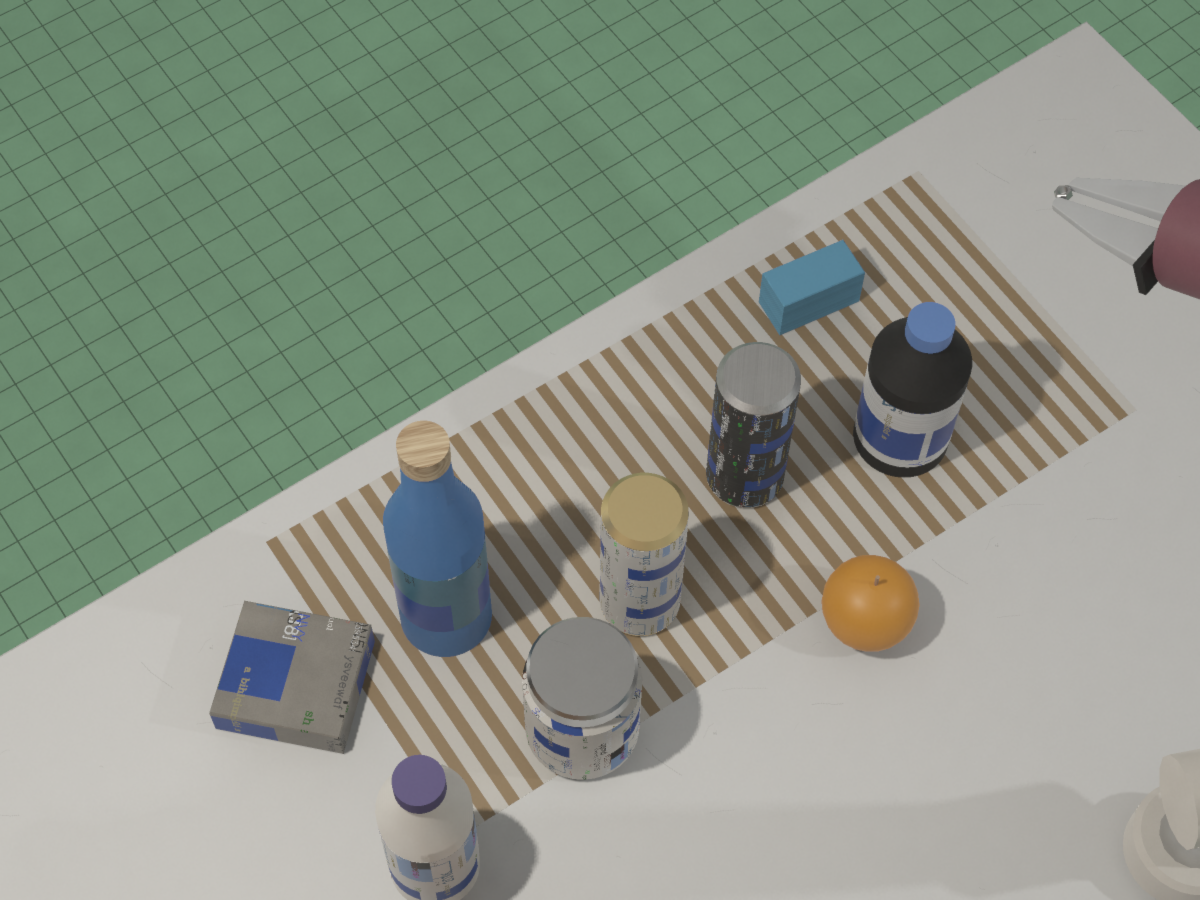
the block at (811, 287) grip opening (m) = 0.04
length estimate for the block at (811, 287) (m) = 0.07
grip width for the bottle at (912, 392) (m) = 0.06
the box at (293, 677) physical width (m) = 0.09
